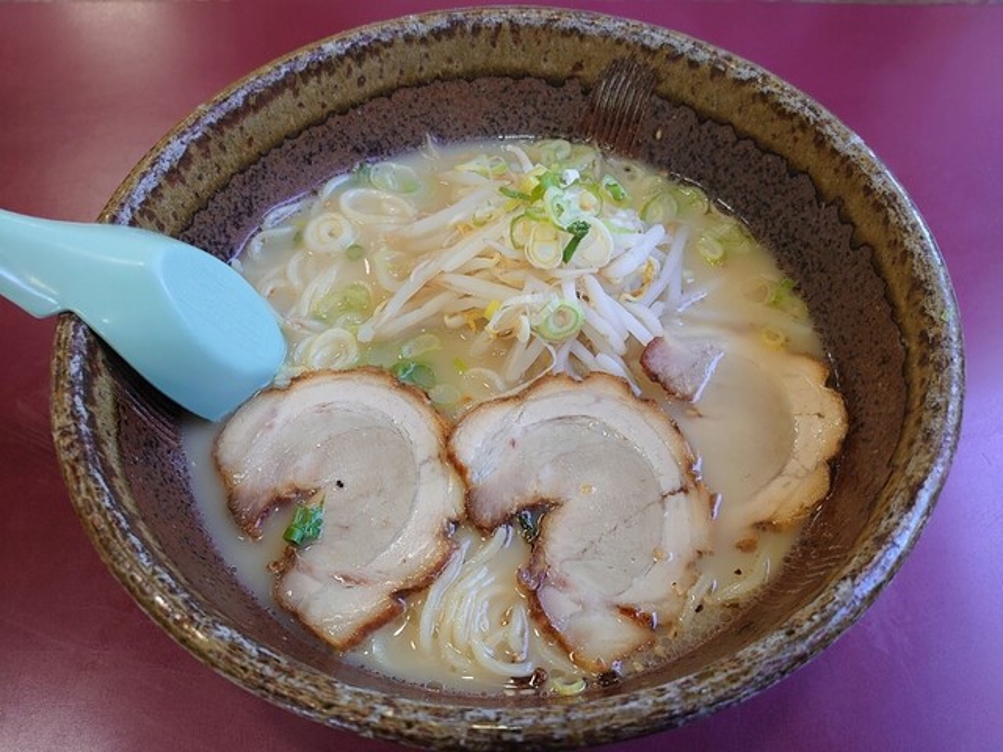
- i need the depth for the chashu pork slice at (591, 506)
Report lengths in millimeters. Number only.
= 292
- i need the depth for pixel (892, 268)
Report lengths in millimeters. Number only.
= 295
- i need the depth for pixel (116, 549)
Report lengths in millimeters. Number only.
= 256
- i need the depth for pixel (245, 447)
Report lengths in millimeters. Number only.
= 305
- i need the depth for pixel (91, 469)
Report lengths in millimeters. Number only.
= 265
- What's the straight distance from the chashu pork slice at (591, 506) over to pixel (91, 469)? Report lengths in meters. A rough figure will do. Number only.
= 0.11
